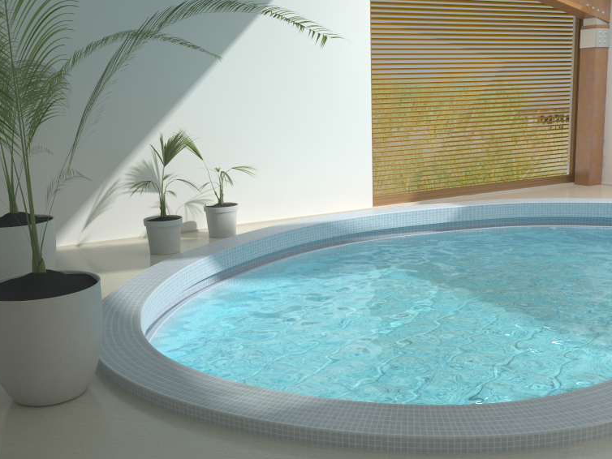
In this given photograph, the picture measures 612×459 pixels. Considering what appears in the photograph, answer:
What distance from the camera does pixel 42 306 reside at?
3.74m

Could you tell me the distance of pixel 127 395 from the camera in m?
4.08

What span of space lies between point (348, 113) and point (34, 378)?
664 centimetres

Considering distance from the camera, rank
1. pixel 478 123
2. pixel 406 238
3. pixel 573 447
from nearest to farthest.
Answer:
pixel 573 447
pixel 406 238
pixel 478 123

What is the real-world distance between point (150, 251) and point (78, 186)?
4.05 ft

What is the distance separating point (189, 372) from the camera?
417 centimetres

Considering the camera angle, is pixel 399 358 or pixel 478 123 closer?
pixel 399 358

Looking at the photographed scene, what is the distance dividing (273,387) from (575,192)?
7827mm

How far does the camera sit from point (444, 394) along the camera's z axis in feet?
14.9

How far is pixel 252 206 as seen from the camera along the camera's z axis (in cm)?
924

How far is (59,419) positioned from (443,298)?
3.83m

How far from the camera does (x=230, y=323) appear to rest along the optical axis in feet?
20.0

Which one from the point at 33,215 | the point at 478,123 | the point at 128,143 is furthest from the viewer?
the point at 478,123

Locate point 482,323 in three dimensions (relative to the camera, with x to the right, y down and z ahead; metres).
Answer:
(1.45, 0.78, 5.88)

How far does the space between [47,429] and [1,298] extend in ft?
2.43

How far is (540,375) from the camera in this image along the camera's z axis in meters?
4.79

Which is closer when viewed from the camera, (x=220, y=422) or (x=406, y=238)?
(x=220, y=422)

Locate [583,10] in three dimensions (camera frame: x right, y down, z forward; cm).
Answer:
(425, -336, 1103)

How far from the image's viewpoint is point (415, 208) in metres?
9.62

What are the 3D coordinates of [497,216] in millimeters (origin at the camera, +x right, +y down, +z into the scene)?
(2608, -171, 9798)

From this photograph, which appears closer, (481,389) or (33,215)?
(33,215)

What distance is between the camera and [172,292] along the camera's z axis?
253 inches

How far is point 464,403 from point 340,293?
2599 mm
